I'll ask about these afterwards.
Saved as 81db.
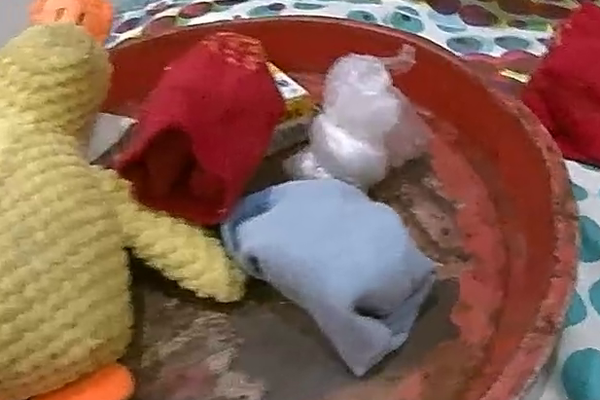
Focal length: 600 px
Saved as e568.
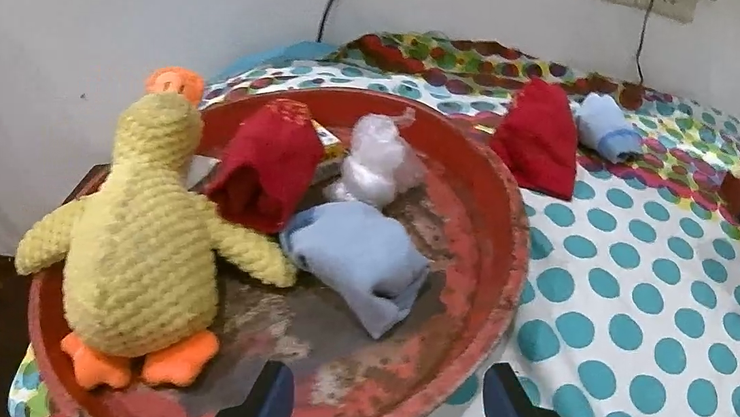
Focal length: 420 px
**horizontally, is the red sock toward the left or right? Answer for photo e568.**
right

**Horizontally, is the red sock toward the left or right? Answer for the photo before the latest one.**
right

